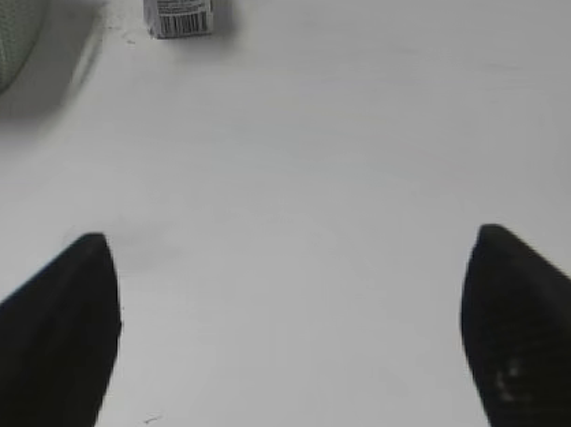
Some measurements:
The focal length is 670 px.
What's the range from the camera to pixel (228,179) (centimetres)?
38.3 centimetres.

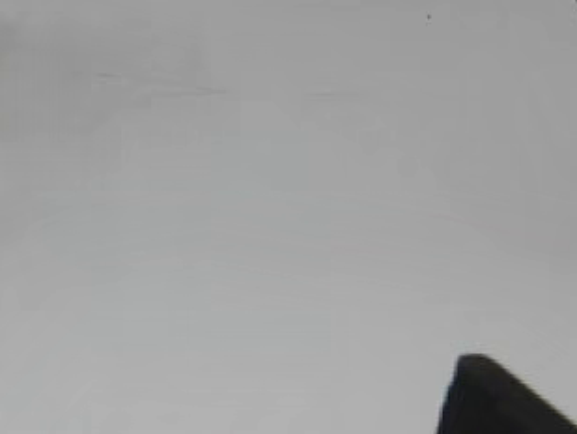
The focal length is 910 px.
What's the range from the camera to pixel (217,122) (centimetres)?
44.5 centimetres.

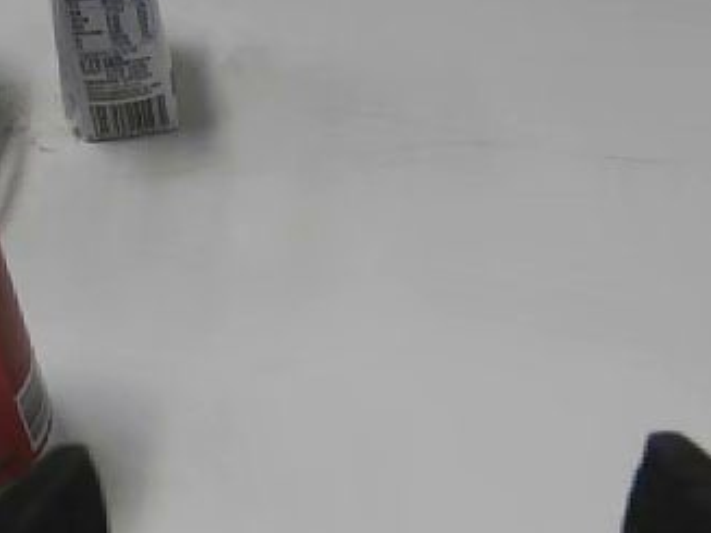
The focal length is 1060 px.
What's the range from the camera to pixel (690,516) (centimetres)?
9.9 centimetres.

